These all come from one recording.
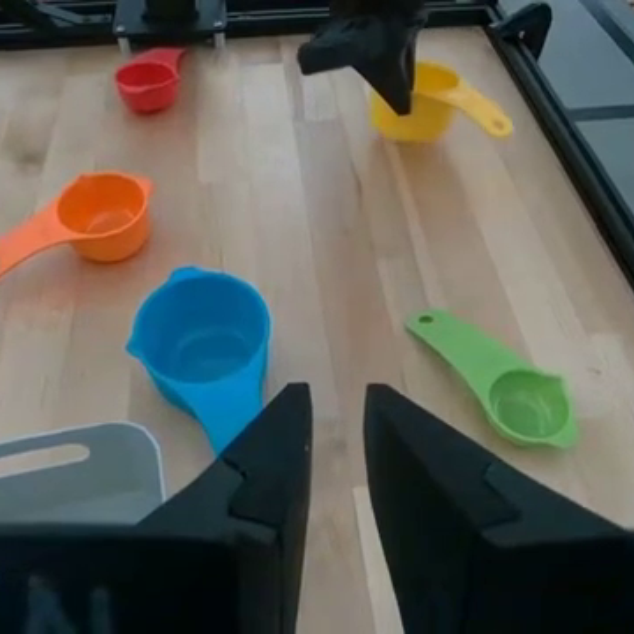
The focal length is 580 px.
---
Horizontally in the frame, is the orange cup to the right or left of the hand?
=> left
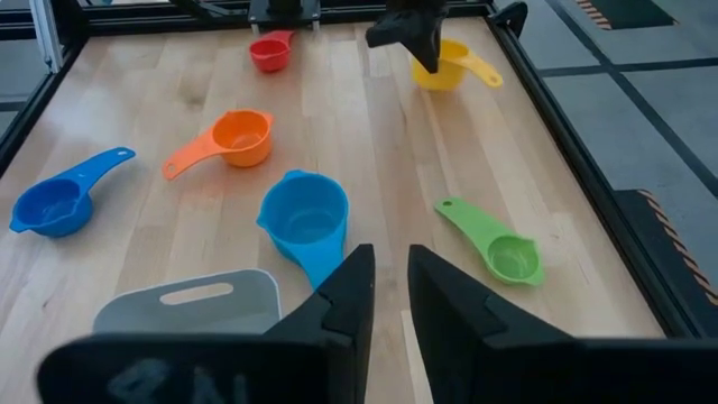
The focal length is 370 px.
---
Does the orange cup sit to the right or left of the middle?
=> left
